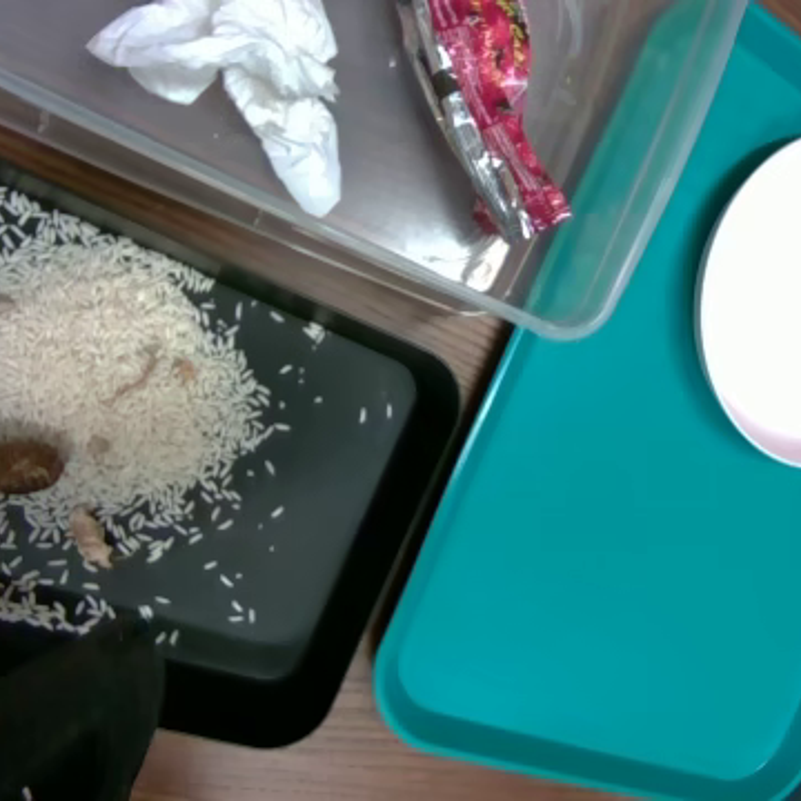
Question: How far must I translate sideways so my jaws align with the tissue @ column 181, row 41? Reply in plain English.
Answer: Probably 4.6 inches to the left.

Question: Going 4.4 inches along the direction the fingers point: short of the tissue @ column 181, row 41 still?
Answer: Yes

Question: in the cam frame, jaws up or down toward the tissue @ column 181, row 41
Reply in plain English.
Answer: Looks like up.

